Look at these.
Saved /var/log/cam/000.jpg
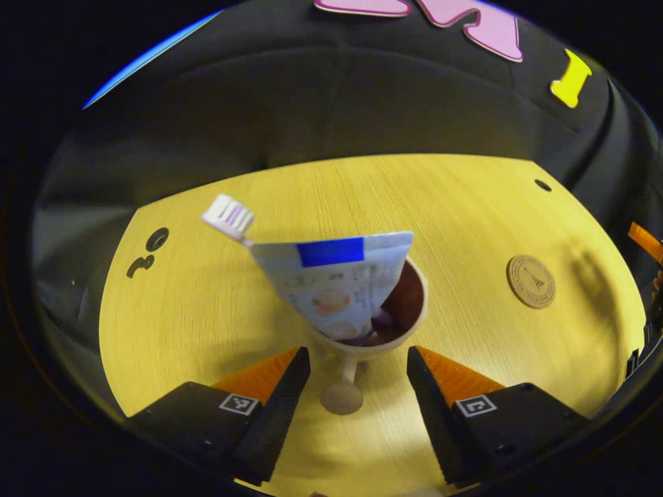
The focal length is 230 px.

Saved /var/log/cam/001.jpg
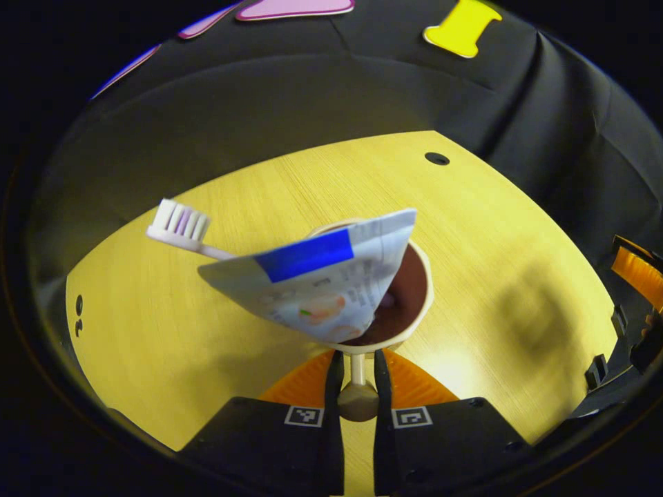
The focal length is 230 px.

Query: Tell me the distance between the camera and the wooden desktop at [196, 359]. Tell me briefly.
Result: The depth of the wooden desktop at [196, 359] is 179 millimetres.
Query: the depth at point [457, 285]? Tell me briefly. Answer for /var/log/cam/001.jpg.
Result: The range from the camera to point [457, 285] is 221 millimetres.
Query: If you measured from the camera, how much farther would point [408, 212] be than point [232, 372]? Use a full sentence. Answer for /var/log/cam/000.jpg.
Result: How much farther point [408, 212] is than point [232, 372] from the camera: 121 millimetres.
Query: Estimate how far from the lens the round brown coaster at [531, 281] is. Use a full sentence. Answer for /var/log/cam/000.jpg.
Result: The photo places the round brown coaster at [531, 281] at a depth of 200 millimetres.
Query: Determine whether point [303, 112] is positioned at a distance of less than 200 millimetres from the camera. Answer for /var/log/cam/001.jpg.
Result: no
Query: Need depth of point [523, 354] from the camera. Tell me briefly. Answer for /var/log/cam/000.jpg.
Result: Point [523, 354] has a depth from the camera of 147 millimetres.
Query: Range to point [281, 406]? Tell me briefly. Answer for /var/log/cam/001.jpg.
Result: Judging by eye, point [281, 406] is 64 millimetres from the camera.
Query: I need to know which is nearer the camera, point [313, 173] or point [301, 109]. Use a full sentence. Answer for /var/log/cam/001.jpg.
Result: Looking at point [313, 173] and point [301, 109], the camera sits closer to point [301, 109].
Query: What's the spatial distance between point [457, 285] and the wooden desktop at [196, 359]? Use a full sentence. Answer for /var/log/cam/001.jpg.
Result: The distance separating point [457, 285] and the wooden desktop at [196, 359] is roughly 311 millimetres.
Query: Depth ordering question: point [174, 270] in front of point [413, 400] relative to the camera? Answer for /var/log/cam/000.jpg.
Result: no
